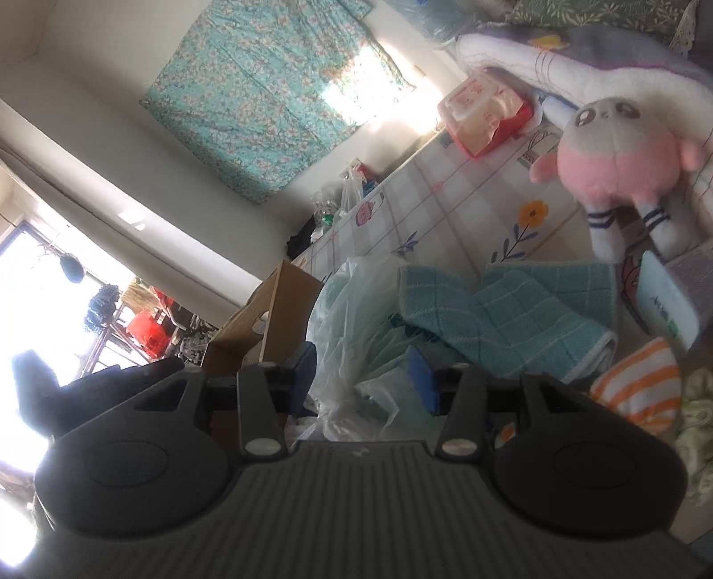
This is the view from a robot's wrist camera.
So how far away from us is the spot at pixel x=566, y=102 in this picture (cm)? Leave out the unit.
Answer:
29.6
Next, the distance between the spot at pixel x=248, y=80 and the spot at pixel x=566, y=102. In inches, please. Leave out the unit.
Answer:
70.1
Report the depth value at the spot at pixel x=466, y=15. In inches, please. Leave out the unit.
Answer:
47.5
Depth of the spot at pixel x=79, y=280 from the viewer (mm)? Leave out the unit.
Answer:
1797
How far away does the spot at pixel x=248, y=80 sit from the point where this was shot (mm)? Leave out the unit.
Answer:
1584
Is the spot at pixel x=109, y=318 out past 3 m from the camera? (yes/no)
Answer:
No
